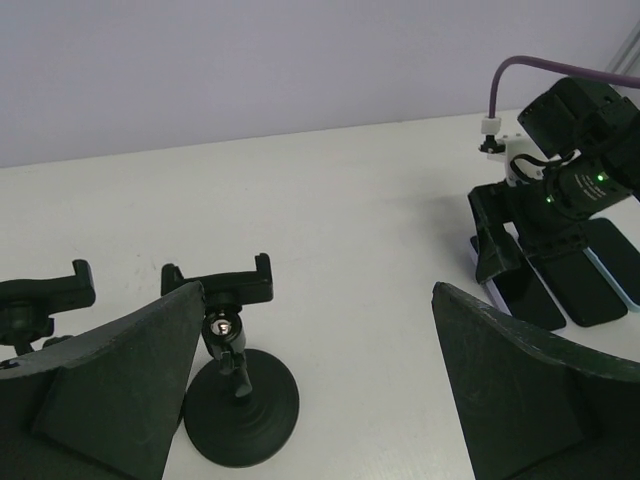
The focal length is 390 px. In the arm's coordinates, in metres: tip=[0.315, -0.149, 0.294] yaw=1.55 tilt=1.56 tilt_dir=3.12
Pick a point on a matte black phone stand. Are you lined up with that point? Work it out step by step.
Matte black phone stand: at (241, 419)
Where the gripper would land, going straight down: (299, 450)
Gap right in the image ≈ -0.056 m
Gap up in the image ≈ 0.024 m
Image right, in the arm's axes = (cos(yaw), sin(yaw)) = (cos(1.55), sin(1.55)) = (0.021, 1.000)
Image up, in the arm's axes = (-sin(yaw), cos(yaw)) = (-1.000, 0.021)
Move = gap right · image right + gap up · image up = -0.056 · (0.021, 1.000) + 0.024 · (-1.000, 0.021) = (-0.025, -0.055) m
Goal = tip + move = (0.315, -0.149) + (-0.025, -0.055) = (0.290, -0.204) m
Length of the move = √((-0.025)² + (-0.055)²) = 0.060 m
Lined up (within 0.02 m)? 0.060 ≥ 0.02, so no
